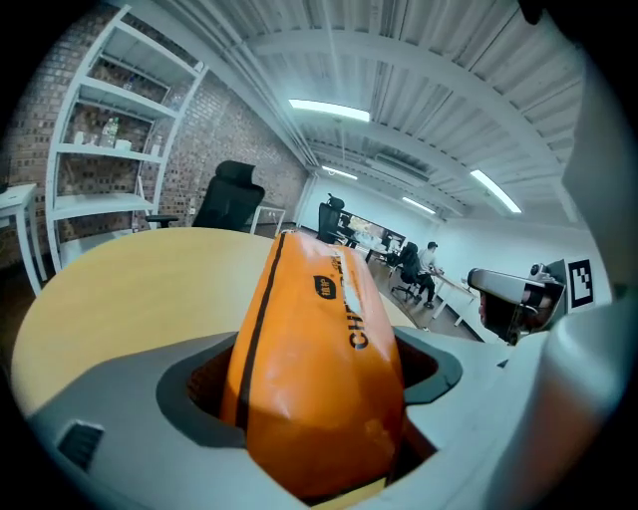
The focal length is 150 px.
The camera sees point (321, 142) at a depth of 3697 mm.
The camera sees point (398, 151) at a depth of 2675 mm.
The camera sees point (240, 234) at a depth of 655 mm.
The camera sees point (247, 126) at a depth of 2059 mm.
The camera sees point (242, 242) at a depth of 592 mm.
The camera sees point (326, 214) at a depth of 1843 mm.
